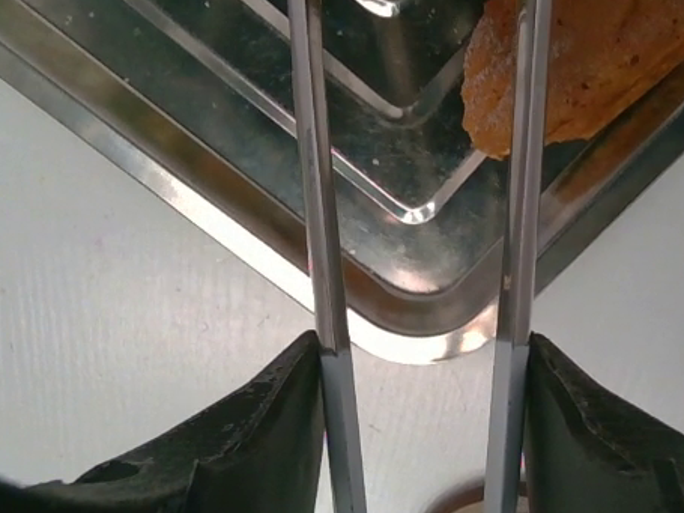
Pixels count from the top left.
between point column 584, row 418 and point column 335, row 136 which is further from camera
Tell me briefly.
Point column 335, row 136 is more distant.
Estimate depth: point column 556, row 77. Use meters. Tell me briefly.
Point column 556, row 77 sits about 0.167 m away.
Is the camera closer to point column 139, row 203 than to point column 651, row 112? Write 1 for yes and 0 for no.
0
From where the camera stands, is point column 495, row 173 or point column 316, row 421 closer? Tell me briefly.
Point column 316, row 421 is in front.
